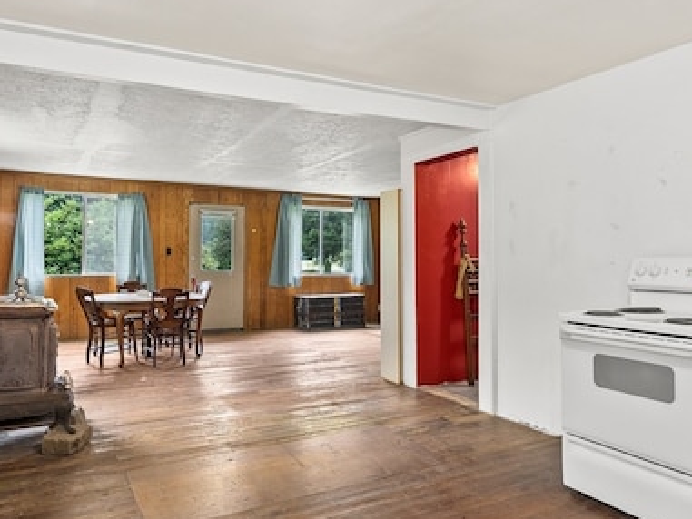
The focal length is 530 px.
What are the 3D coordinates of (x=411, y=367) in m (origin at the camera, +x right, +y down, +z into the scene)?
(0.60, 1.00, 4.89)

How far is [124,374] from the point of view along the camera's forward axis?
17.4 feet

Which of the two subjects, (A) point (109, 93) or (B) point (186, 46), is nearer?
(B) point (186, 46)

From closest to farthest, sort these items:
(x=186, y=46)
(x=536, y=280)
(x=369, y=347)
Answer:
(x=186, y=46)
(x=536, y=280)
(x=369, y=347)

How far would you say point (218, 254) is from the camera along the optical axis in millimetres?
8811

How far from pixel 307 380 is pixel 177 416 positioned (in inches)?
61.3

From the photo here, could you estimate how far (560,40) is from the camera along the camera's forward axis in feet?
9.05

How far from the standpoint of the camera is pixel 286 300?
941 centimetres

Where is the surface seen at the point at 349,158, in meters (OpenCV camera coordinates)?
(0.03, -1.19, 6.38)

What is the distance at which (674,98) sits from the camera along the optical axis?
287cm

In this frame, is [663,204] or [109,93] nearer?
[663,204]

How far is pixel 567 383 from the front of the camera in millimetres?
2656

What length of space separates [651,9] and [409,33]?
1062 mm

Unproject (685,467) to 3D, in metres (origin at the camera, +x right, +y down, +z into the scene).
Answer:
(1.35, 0.83, 2.12)

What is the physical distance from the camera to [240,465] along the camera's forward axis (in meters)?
2.99

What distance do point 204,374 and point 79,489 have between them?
2.73 metres

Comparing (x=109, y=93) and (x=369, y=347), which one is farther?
(x=369, y=347)

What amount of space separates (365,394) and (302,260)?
205 inches

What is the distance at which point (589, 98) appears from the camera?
3.30 metres

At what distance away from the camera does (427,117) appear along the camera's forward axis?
145 inches

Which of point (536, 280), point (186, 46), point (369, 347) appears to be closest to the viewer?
point (186, 46)

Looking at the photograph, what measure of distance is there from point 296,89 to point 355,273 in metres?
6.92

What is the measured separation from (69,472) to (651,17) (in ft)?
12.2
